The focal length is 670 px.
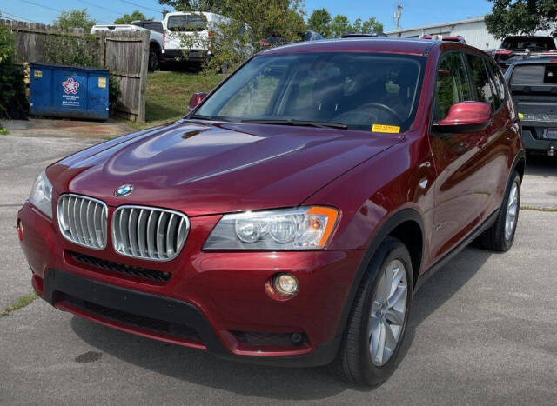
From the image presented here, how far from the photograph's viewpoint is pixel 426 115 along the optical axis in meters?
3.92

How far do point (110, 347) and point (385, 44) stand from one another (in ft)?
8.71

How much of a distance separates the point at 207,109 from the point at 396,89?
1.34 metres

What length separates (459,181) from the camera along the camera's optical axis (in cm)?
418

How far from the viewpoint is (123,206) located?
9.71 ft

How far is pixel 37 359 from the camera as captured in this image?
11.5 feet

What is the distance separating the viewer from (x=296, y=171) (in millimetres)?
3096

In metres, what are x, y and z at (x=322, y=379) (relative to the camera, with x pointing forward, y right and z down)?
(3.38, 0.22, 0.89)

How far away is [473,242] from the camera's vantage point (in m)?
6.01

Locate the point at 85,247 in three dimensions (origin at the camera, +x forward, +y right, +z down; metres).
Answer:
(3.07, -0.88, 0.20)

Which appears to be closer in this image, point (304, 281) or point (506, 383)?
point (304, 281)

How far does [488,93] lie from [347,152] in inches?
96.7

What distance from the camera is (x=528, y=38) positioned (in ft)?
74.9

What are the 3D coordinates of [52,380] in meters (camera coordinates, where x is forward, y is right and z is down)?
(3.29, -1.11, 0.87)

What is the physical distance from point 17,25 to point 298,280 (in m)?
15.7

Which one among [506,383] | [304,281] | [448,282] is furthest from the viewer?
[448,282]

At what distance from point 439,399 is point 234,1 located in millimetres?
15301

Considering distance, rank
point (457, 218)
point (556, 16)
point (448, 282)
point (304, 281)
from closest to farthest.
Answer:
point (304, 281) < point (457, 218) < point (448, 282) < point (556, 16)

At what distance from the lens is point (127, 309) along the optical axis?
295 cm

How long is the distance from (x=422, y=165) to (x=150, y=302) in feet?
5.37

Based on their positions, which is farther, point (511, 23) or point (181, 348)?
point (511, 23)

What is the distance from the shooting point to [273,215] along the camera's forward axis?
2807 millimetres
